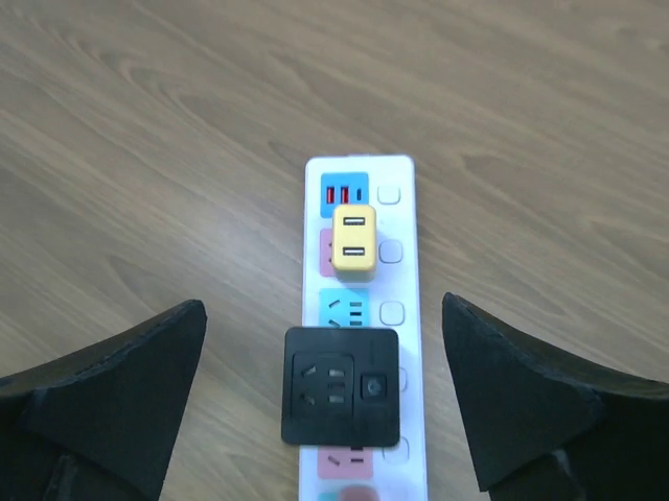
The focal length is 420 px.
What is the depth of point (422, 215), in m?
0.32
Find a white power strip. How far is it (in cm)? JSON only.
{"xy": [392, 223], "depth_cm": 28.5}
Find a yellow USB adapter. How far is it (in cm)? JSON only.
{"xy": [354, 243], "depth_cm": 23.8}
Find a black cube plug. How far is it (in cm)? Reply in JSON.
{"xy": [342, 387], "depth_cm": 20.6}
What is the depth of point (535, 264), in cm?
30.2
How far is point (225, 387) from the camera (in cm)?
29.5
